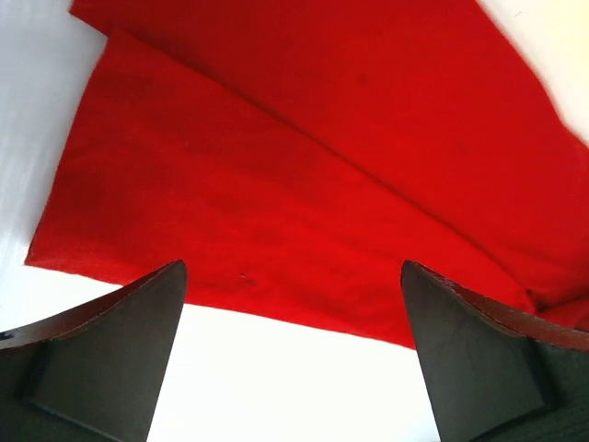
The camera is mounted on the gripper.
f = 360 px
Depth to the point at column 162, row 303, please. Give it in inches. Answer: The point at column 162, row 303 sits about 4.8 inches away.
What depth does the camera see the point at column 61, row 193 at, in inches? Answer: Approximately 6.5 inches.
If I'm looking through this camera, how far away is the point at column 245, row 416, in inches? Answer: Maybe 12.1 inches.
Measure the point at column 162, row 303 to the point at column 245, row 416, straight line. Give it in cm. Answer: Somewhere around 23.0 centimetres.
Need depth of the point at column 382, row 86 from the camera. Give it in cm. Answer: Looks like 18.8 centimetres.
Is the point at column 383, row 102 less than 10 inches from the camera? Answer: Yes.
